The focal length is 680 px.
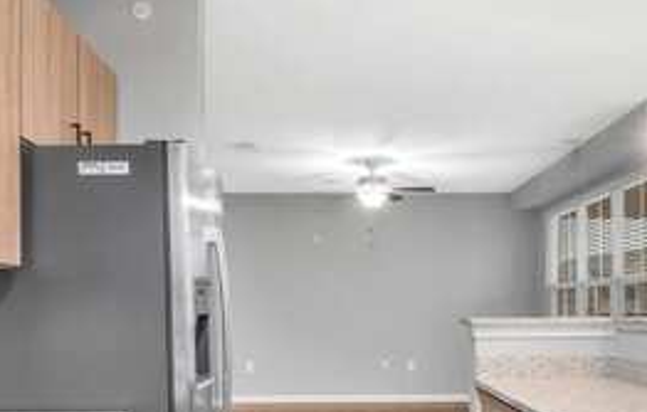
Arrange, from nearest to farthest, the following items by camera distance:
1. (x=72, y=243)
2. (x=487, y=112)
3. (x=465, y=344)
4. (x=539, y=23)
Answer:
(x=72, y=243), (x=539, y=23), (x=487, y=112), (x=465, y=344)

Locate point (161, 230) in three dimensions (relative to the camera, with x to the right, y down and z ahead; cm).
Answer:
(-50, 9, 216)

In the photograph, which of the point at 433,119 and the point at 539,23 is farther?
the point at 433,119

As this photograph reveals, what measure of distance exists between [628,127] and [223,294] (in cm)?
414

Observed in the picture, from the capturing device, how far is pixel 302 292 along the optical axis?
8.57 metres

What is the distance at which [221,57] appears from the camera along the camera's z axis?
4258 mm

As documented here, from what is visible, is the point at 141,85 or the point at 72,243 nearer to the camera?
the point at 72,243

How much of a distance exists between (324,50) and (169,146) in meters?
2.12

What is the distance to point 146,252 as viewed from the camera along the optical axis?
2145mm

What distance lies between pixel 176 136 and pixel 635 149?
3786 millimetres

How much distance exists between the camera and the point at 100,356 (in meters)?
2.10

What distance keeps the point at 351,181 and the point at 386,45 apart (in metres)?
3.82

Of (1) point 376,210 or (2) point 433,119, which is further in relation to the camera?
(1) point 376,210

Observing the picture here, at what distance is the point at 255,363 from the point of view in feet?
27.5

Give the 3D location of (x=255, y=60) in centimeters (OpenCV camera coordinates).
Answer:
(-40, -84, 430)

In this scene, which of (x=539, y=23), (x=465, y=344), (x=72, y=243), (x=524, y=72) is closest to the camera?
(x=72, y=243)

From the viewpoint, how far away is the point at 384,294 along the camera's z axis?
8580mm

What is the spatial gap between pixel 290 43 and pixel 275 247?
4.87m

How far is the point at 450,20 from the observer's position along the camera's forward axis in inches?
148

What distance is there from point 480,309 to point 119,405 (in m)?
7.02

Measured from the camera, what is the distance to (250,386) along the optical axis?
8293mm

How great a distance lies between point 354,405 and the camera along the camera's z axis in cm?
807

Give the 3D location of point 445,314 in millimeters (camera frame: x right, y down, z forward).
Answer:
(1569, 1414, 8534)
